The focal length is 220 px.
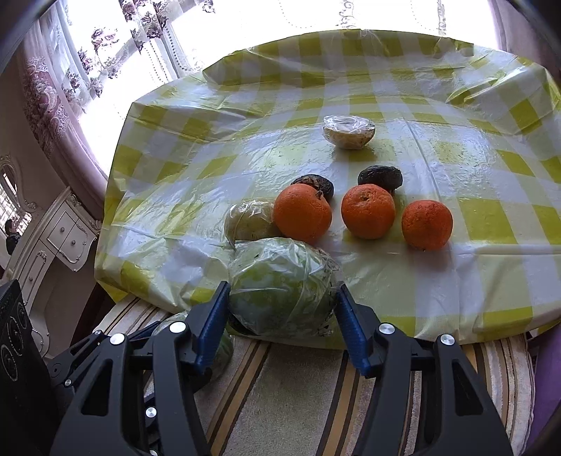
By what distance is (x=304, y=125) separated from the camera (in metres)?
0.333

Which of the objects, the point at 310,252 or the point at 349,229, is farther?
the point at 349,229

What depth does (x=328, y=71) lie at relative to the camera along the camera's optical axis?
0.428 metres

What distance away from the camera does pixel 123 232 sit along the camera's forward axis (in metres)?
0.244

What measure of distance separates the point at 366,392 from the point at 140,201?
380 millimetres

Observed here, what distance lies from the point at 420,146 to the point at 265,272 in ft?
0.803

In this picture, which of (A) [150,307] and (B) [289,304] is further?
(A) [150,307]

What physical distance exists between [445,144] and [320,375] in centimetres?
29.2

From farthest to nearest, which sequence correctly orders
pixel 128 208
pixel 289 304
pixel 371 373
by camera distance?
pixel 128 208 → pixel 289 304 → pixel 371 373

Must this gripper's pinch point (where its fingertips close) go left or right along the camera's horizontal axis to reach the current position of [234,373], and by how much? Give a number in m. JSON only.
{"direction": "left", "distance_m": 0.034}

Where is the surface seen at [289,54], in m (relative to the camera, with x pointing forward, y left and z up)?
(0.428, -0.019, 0.470)

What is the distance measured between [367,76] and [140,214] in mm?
558

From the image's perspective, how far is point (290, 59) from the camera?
0.435 meters

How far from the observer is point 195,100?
1.395 feet

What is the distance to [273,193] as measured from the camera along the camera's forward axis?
22.9cm

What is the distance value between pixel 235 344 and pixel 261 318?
70 mm

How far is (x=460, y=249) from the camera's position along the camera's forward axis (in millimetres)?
122

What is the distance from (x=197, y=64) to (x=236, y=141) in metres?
0.439

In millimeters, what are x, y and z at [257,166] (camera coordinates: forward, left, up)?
(281, 34, 90)

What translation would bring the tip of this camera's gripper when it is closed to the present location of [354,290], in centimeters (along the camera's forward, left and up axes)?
(0.6, -4.7, -0.2)

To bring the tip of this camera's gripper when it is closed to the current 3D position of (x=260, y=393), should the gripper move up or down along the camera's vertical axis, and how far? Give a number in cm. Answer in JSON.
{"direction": "down", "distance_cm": 6.6}

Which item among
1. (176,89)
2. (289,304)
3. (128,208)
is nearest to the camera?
(289,304)

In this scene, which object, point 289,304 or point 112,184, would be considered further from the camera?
point 112,184

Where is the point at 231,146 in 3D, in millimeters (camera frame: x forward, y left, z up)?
(362, 91, 157)

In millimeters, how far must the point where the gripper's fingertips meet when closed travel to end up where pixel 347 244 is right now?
64

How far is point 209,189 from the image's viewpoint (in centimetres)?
27.9

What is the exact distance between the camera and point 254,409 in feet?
0.329
